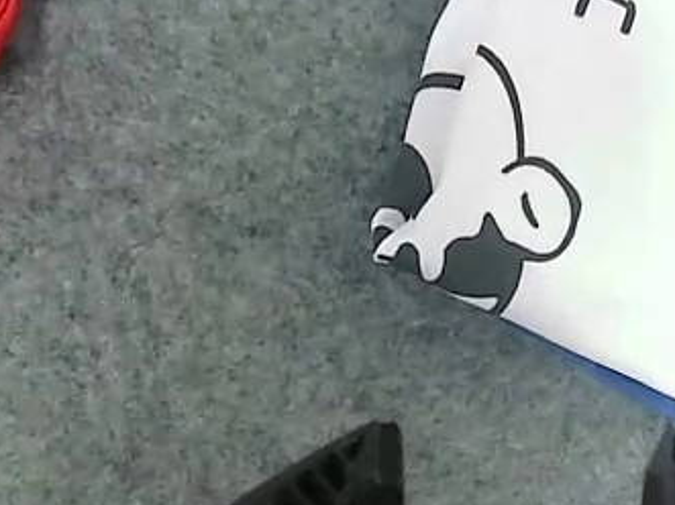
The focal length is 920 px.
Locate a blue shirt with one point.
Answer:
(643, 394)

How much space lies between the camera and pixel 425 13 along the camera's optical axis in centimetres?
28.4

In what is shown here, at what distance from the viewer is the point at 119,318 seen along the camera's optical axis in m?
0.273

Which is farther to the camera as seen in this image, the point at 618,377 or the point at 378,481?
the point at 618,377

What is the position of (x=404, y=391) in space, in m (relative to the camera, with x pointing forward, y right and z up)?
(0.281, 0.020, -0.043)

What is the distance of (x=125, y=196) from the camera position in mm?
274

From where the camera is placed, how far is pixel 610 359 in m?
0.249

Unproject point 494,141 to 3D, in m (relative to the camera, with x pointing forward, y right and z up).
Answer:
(0.240, 0.041, 0.029)

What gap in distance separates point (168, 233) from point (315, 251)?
0.042m

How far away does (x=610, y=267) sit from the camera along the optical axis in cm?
24.0

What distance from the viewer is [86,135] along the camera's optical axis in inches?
10.77

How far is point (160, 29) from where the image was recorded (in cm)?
27.6

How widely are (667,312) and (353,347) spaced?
93mm

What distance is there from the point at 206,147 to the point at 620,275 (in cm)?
12.4

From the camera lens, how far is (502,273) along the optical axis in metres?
0.236

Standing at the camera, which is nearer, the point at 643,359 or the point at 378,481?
the point at 378,481

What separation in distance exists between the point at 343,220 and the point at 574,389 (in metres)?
0.091
